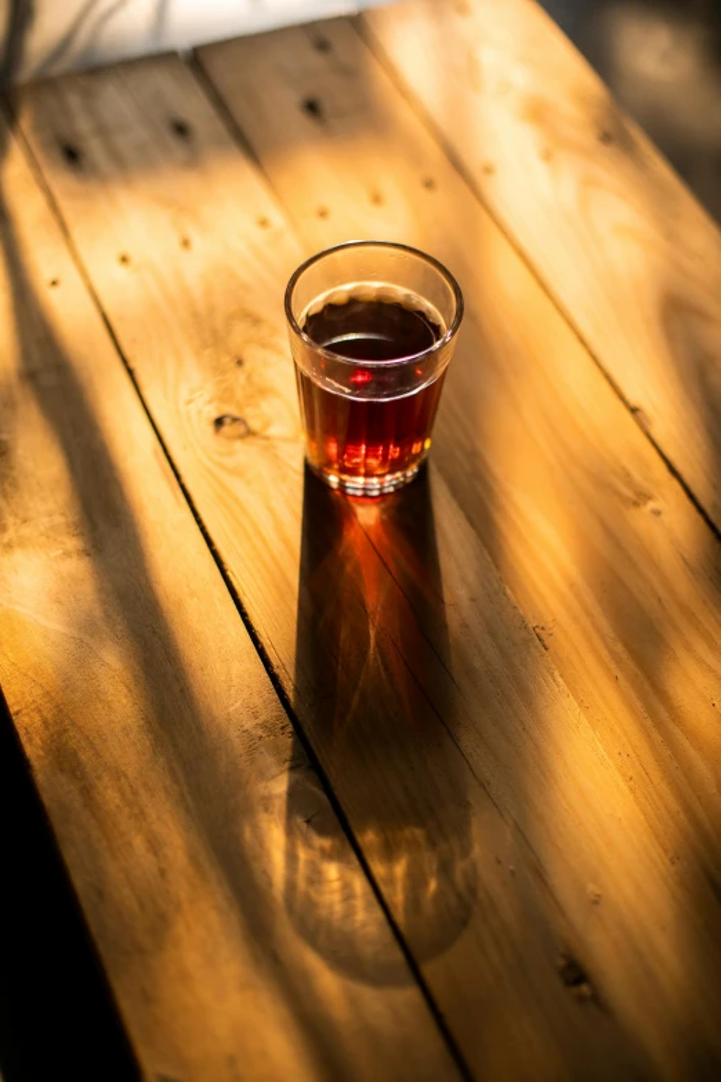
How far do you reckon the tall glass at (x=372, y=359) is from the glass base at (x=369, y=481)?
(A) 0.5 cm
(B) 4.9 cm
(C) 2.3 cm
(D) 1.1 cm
(B) 4.9 cm
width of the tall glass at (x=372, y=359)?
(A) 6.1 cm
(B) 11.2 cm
(A) 6.1 cm
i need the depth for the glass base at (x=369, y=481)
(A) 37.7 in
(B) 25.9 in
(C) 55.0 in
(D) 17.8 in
(B) 25.9 in
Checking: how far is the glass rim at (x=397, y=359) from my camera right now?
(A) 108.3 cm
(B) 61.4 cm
(B) 61.4 cm
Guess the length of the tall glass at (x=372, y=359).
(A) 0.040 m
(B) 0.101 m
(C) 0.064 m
(B) 0.101 m
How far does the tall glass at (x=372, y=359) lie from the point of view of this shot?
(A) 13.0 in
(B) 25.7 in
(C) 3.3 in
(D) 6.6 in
(B) 25.7 in
